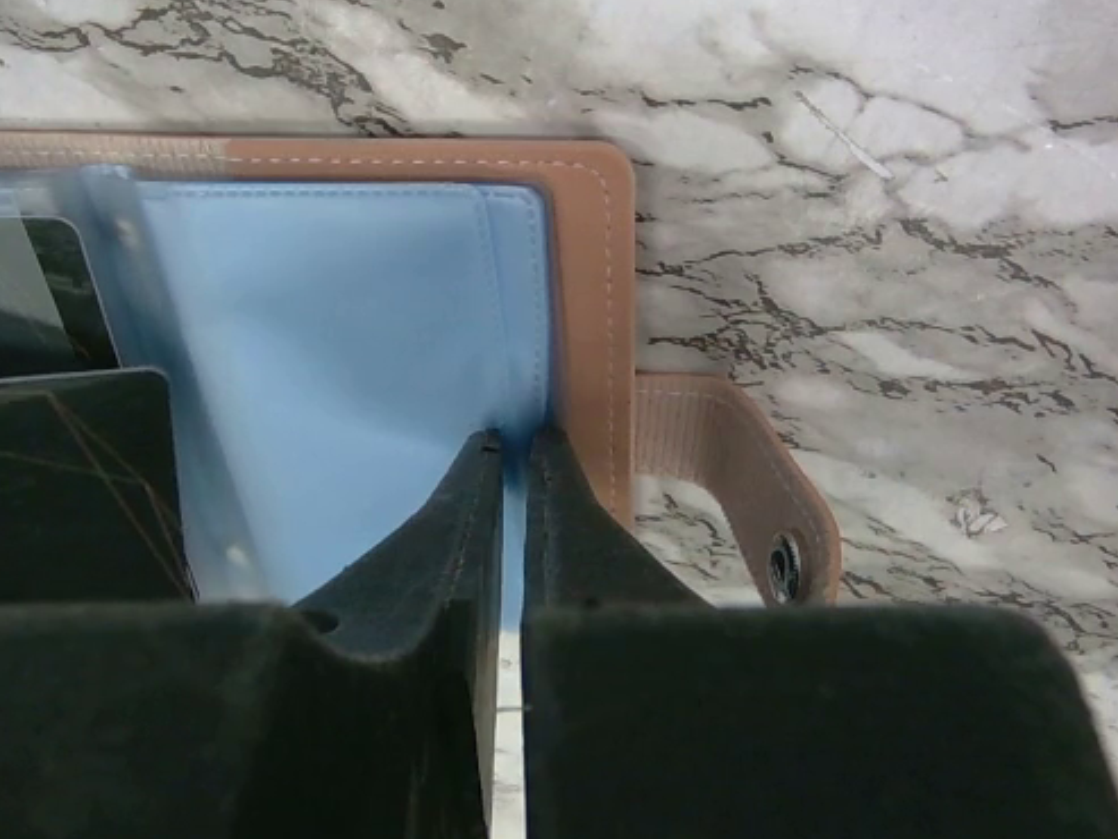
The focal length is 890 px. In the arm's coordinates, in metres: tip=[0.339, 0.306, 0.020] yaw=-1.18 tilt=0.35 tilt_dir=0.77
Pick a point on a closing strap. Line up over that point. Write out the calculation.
Closing strap: pixel (701, 434)
Going straight down, the gripper lands at: (525, 449)
Offset right in the image ≈ 0.029 m
Offset up in the image ≈ 0.001 m
Image right, in the arm's axes = (cos(yaw), sin(yaw)) = (cos(-1.18), sin(-1.18)) = (0.381, -0.925)
Image up, in the arm's axes = (-sin(yaw), cos(yaw)) = (0.925, 0.381)
Move = offset right × image right + offset up × image up = 0.029 × (0.381, -0.925) + 0.001 × (0.925, 0.381) = (0.012, -0.026) m
Target = tip + move = (0.339, 0.306) + (0.012, -0.026) = (0.351, 0.280) m
Distance to move = √(0.012² + (-0.026)²) = 0.029 m
Lined up already (within 0.02 m)? 0.029 ≥ 0.02, so no
